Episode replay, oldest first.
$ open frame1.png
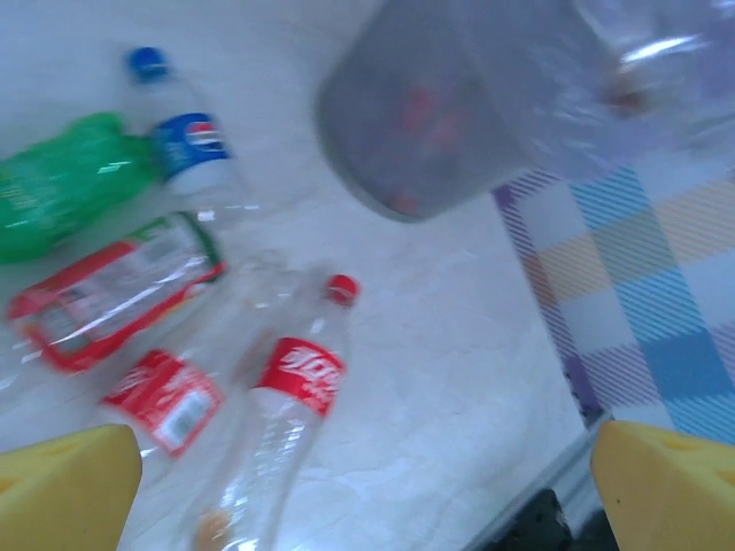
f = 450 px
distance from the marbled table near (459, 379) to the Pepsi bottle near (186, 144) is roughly 36.9 cm
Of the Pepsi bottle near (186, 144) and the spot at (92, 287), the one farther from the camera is the Pepsi bottle near (186, 144).
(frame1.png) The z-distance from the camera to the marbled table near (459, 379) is 51.1 cm.
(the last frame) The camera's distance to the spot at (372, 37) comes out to 42.5 cm.
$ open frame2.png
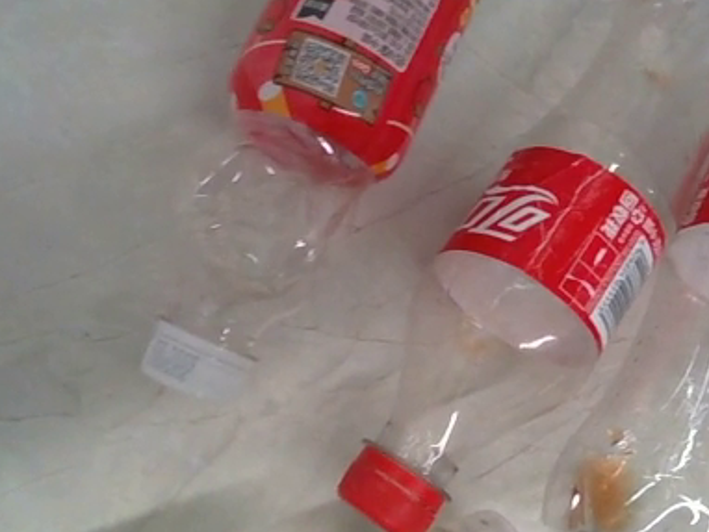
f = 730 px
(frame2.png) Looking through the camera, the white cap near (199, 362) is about 21.3 cm away.
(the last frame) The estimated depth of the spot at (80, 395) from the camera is 23.6 cm.
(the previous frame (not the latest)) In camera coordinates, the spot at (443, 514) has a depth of 43.7 cm.
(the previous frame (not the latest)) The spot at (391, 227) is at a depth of 52.3 cm.
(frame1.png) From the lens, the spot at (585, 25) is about 27.1 cm away.
